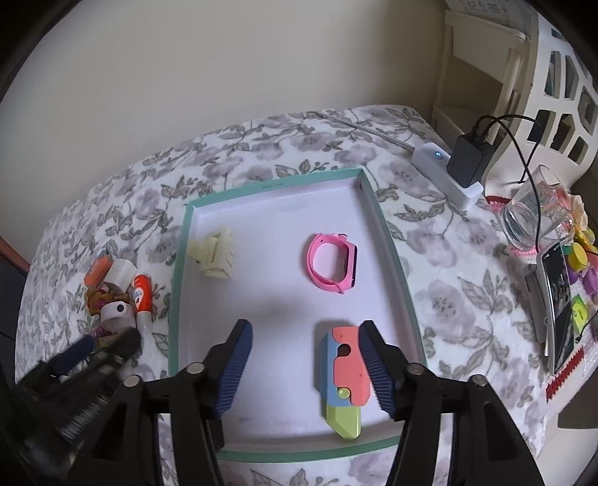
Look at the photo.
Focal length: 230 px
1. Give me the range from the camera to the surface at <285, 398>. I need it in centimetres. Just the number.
18.3
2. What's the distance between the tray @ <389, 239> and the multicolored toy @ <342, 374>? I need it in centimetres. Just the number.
13.5
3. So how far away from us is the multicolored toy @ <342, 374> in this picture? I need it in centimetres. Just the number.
17.0
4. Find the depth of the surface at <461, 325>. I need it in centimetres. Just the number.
19.2
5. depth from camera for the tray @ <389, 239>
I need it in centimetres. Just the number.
21.9
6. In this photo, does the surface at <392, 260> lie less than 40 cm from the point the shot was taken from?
yep
